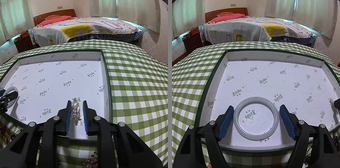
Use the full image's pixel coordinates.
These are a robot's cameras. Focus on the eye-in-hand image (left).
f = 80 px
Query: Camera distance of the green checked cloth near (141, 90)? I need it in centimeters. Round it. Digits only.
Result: 15
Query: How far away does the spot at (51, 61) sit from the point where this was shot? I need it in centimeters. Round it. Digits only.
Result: 24
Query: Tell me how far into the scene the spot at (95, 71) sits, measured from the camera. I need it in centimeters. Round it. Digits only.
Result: 20
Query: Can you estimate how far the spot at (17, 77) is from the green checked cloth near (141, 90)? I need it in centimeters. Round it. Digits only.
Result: 37
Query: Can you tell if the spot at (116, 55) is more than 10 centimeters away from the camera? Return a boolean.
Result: True
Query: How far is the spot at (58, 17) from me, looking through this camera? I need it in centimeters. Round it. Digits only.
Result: 144
